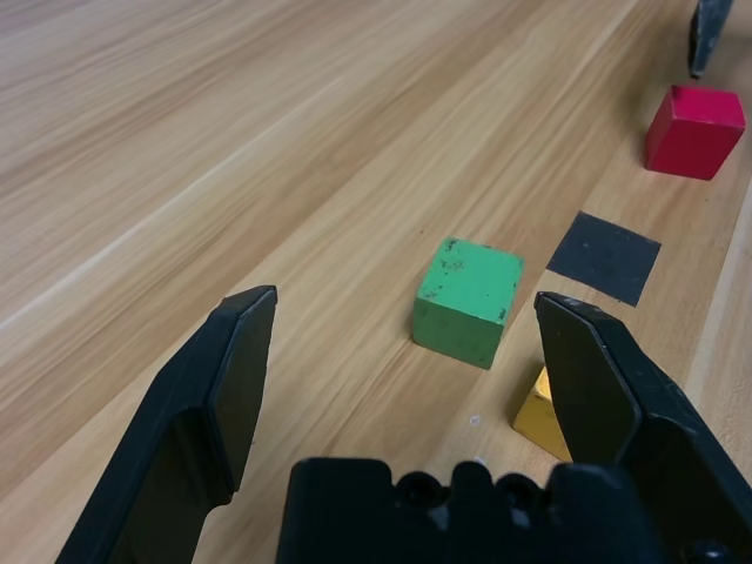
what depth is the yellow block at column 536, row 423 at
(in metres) About 0.187 metres.
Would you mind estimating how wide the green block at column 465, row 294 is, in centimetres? About 3.9 centimetres.
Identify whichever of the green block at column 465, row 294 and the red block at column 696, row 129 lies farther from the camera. The red block.
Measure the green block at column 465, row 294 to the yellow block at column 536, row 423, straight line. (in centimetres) About 6.0 centimetres.
